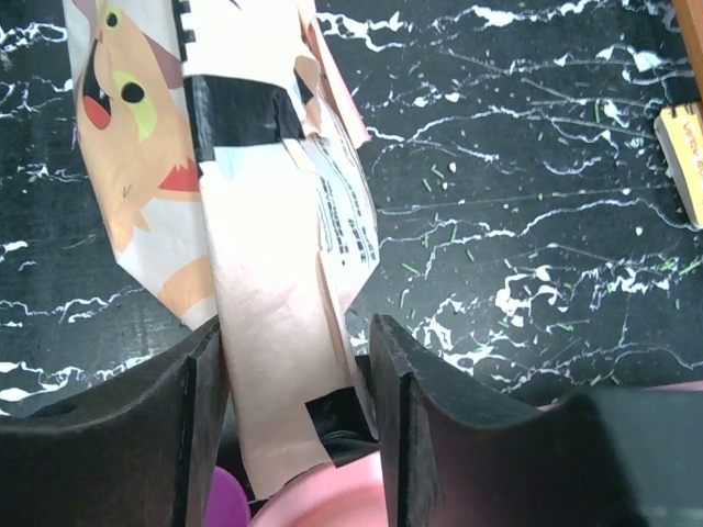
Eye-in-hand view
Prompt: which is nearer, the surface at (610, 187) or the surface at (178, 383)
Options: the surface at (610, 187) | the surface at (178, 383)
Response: the surface at (178, 383)

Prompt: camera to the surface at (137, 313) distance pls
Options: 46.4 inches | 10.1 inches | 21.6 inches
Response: 10.1 inches

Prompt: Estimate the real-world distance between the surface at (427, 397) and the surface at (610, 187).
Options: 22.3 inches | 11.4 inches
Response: 11.4 inches

